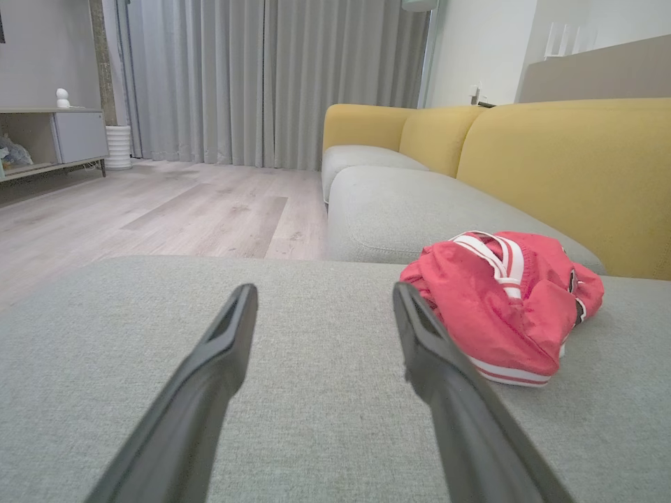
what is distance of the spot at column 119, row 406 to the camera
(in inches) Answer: The depth is 8.4 in.
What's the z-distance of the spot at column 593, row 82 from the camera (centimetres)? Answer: It's 127.6 cm away.
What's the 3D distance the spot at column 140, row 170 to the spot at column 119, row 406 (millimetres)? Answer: That's roughly 3259 mm.
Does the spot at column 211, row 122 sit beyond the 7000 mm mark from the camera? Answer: No
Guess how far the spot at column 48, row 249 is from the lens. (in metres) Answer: About 1.290 m.
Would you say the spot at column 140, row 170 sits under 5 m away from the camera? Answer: Yes
